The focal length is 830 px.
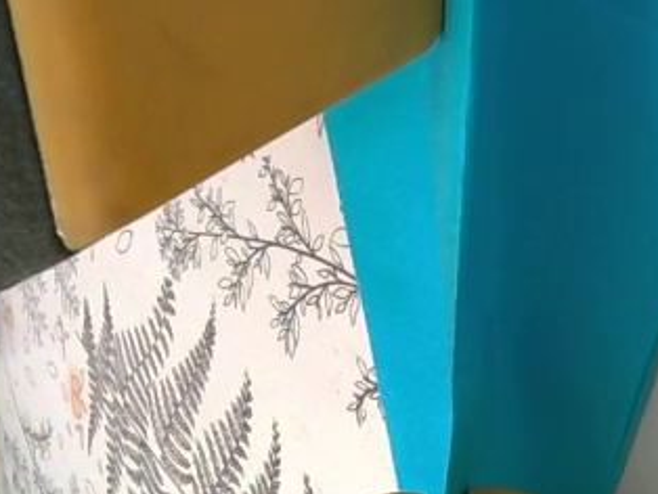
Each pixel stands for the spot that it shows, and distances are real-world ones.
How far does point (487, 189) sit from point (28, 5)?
0.051m

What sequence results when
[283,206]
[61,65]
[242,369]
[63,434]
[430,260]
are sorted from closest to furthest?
[61,65], [430,260], [283,206], [242,369], [63,434]

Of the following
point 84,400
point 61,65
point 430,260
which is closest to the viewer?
point 61,65

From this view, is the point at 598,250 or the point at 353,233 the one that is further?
the point at 353,233

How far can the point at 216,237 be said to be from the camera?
0.171m

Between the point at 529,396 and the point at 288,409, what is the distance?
69 millimetres

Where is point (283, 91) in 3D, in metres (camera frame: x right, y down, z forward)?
(-0.004, -0.013, 0.069)

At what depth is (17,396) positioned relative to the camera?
1.099ft

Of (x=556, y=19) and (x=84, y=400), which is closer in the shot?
(x=556, y=19)

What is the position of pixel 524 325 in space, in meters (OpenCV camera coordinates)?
(0.022, 0.009, 0.091)

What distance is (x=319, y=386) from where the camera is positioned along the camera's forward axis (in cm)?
14.4

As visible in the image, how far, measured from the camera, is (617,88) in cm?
7.8

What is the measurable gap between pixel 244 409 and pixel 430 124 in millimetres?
85

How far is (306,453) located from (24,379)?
204 mm

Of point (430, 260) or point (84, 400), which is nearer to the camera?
point (430, 260)

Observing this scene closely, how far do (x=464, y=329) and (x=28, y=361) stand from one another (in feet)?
0.829

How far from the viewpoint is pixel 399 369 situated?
12.0 cm

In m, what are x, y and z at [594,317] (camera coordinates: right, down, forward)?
(0.028, 0.008, 0.086)

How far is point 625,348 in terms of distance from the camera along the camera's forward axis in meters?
0.085

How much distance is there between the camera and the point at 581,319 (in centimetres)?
8.7

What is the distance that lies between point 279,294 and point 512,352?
2.59 inches

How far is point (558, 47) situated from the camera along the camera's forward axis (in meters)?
0.081

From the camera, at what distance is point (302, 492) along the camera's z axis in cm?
15.2
